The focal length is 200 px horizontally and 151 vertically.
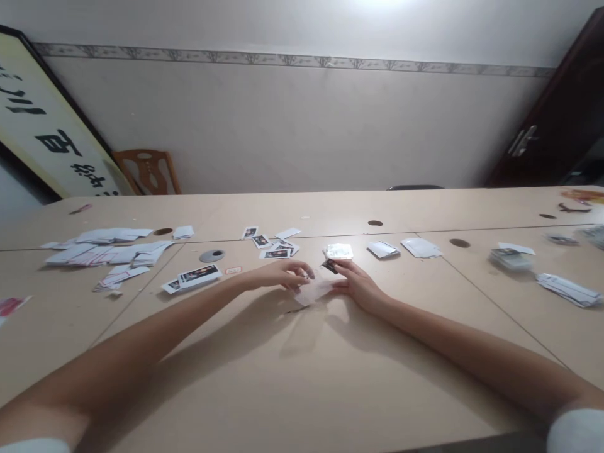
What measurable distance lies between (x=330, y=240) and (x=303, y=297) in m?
0.253

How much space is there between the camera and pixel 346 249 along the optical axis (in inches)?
21.38

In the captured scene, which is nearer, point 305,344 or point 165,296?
point 305,344

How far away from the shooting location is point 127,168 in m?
2.022

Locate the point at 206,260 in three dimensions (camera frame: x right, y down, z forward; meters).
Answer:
(-0.245, 0.118, 0.548)

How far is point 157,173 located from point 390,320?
2398 mm

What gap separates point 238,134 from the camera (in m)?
1.856

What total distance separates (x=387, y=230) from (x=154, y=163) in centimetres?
218.8

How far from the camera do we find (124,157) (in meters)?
1.940

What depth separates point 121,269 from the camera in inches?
20.97

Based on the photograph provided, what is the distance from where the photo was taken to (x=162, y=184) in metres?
2.058

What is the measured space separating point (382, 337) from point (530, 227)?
80.7 centimetres

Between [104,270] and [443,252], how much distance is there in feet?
2.879

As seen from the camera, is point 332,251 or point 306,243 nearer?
point 332,251

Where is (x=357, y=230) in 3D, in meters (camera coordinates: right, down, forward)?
(0.185, 0.019, 0.642)

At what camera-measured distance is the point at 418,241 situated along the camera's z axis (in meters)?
0.573

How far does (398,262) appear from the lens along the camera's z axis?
1.630 feet

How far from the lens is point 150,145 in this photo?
181.0cm

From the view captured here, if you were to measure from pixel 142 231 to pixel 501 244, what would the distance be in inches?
44.76

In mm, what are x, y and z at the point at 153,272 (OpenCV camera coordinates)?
(-356, 147, 520)

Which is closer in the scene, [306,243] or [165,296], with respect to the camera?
[165,296]
